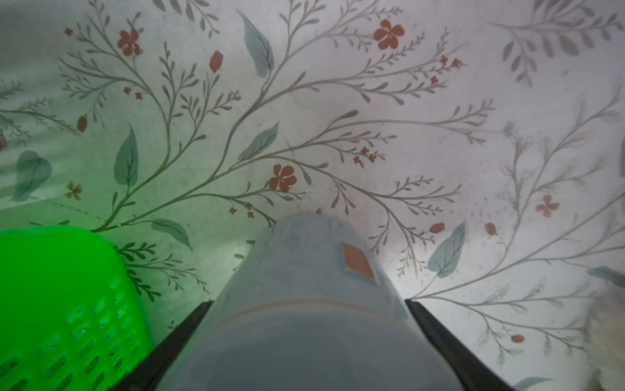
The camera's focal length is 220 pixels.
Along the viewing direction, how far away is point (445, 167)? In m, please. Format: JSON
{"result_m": 0.124}
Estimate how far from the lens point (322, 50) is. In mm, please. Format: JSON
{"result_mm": 117}
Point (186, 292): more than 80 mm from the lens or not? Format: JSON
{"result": true}
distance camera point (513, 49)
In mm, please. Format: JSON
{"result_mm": 115}
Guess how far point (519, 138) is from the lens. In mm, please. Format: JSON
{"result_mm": 121}
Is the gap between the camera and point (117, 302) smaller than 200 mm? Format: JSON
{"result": true}
